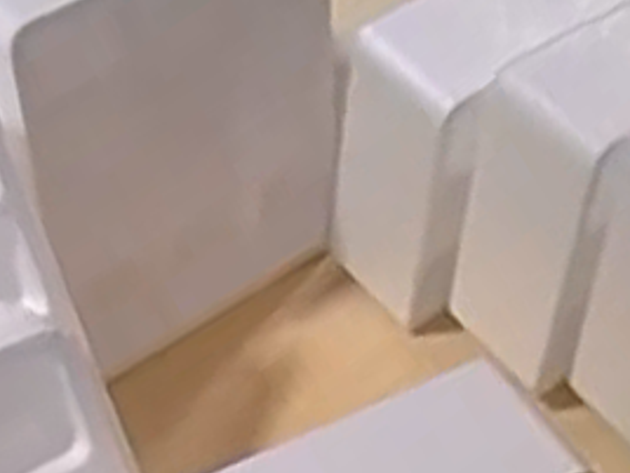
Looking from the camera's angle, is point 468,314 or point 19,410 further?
point 468,314

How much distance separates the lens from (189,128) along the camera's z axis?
82.2 centimetres

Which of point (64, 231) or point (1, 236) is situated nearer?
point (1, 236)

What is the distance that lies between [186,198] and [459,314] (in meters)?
0.164

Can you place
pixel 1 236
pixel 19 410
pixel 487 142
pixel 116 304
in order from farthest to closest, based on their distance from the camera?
1. pixel 116 304
2. pixel 487 142
3. pixel 1 236
4. pixel 19 410

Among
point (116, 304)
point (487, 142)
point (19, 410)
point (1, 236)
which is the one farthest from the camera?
point (116, 304)

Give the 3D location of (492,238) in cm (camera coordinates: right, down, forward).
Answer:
(9.4, 0.1, 83.4)

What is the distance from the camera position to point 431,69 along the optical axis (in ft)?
2.559

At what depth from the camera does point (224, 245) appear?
0.885 meters

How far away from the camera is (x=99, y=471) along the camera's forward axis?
2.179ft

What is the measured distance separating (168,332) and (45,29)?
22.1 centimetres

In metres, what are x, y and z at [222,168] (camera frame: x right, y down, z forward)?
(-0.050, -0.037, 0.853)

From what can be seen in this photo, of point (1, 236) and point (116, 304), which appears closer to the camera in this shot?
point (1, 236)

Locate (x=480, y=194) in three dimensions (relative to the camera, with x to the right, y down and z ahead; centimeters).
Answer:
(8.6, -2.2, 81.4)

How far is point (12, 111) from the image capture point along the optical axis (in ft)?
2.451

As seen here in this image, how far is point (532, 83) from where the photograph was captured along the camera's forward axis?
749 mm

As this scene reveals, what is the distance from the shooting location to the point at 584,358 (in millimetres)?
799

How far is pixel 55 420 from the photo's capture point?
660mm

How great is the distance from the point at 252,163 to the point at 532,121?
0.175m

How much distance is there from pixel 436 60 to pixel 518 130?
5.4 centimetres

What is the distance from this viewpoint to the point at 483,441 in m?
0.626

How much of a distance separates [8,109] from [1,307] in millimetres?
97

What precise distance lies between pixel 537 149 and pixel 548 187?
0.026 meters
